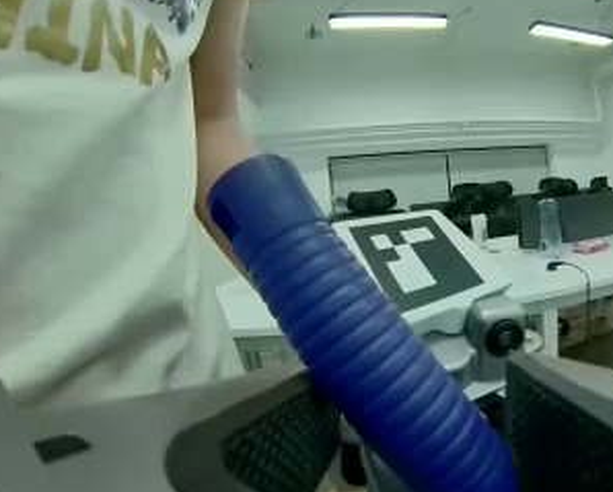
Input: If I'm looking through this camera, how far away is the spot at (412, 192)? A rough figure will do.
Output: approx. 446 cm
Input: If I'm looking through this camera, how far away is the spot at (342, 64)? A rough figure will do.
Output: approx. 398 cm
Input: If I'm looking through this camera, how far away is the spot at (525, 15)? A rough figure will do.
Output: approx. 266 cm
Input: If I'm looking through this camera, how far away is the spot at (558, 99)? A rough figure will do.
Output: approx. 331 cm
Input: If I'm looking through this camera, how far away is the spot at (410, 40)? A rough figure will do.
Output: approx. 364 cm
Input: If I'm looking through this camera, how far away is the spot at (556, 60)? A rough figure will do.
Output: approx. 316 cm
